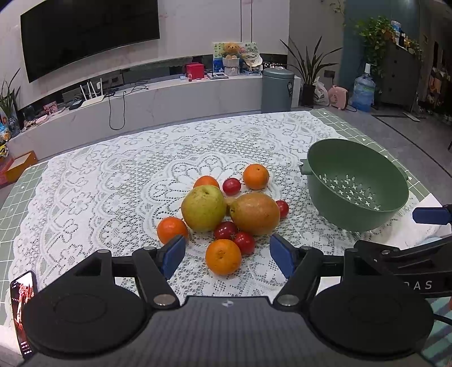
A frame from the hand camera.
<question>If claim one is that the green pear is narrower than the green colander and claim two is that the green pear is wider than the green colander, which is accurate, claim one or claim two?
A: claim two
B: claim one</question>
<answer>B</answer>
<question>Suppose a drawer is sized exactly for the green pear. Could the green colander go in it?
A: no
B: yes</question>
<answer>A</answer>
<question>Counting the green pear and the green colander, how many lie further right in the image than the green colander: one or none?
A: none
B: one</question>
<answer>A</answer>
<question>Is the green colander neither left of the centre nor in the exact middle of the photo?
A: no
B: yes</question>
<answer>B</answer>
